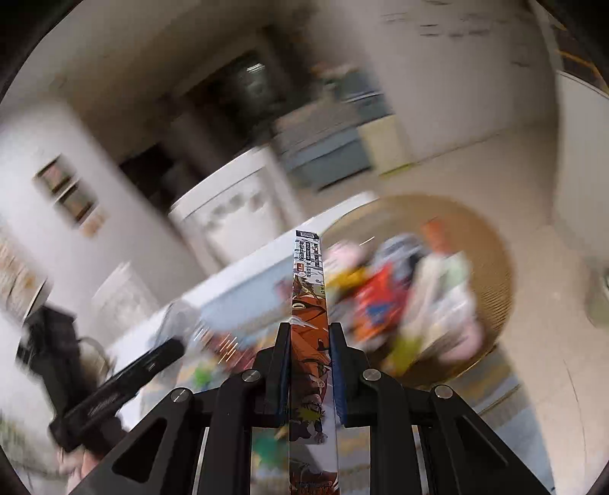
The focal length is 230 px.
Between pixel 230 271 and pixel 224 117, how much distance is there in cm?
423.5

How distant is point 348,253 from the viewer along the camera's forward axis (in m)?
0.299

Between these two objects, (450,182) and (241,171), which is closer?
(241,171)

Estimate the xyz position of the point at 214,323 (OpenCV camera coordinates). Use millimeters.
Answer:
(-192, 113, 454)

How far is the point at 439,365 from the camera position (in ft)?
0.586

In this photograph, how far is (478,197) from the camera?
121.4 cm

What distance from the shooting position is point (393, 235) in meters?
0.304

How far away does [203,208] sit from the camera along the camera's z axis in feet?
2.133

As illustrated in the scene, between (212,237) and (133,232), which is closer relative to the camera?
(212,237)

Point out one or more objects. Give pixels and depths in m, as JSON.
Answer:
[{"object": "round woven basket", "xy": [491, 267], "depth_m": 0.202}, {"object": "flat cartoon-printed card pack", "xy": [307, 305], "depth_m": 0.119}]

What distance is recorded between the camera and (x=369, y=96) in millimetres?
1481

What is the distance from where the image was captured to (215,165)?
3.518m

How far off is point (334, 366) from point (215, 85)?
4.660 m

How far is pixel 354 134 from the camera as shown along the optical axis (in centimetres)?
172.8

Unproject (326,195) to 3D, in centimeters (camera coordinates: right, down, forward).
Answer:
(16.2, -63.1, 193.9)

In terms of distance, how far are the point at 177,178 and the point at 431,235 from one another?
157.33 inches

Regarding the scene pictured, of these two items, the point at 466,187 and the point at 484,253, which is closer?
the point at 484,253

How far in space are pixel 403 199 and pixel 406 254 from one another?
0.342 feet
